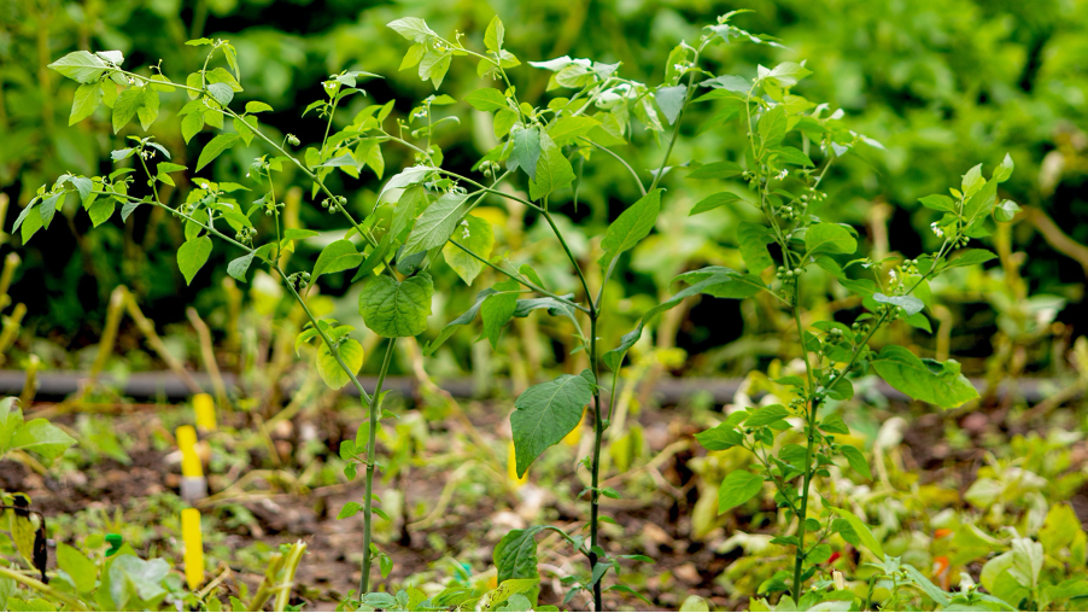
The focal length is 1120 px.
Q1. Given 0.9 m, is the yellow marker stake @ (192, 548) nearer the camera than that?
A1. no

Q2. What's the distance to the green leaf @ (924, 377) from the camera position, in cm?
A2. ~92.7 cm

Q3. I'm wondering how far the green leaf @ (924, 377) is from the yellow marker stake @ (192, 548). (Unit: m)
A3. ~0.744 m

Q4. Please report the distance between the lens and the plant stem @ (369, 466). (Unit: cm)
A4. ~93.3 cm

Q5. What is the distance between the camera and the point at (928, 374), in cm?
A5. ~92.6 cm

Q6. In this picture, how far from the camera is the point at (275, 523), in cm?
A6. ~153.1 cm

